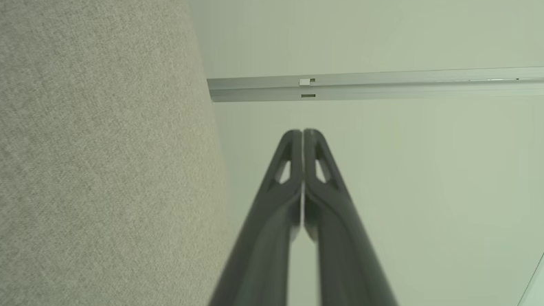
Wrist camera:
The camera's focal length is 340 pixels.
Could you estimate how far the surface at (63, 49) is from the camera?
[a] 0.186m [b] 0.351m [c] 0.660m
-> a
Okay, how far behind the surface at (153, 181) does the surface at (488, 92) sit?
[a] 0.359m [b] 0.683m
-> a
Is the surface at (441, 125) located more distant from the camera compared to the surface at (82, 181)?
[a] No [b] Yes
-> b
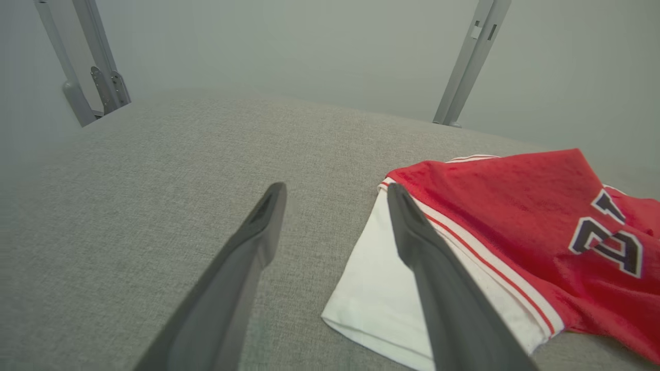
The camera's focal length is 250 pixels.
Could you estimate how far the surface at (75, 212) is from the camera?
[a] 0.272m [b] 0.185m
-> b
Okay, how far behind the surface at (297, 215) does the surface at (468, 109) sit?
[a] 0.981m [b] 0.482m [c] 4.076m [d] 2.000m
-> b
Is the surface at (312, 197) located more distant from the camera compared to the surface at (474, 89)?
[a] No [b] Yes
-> a
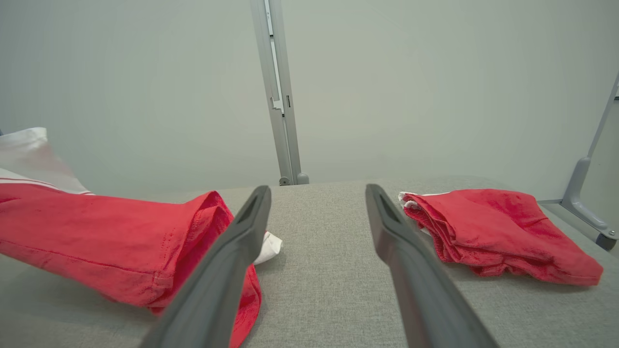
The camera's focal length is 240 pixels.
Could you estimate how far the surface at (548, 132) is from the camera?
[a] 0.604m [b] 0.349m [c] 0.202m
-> a
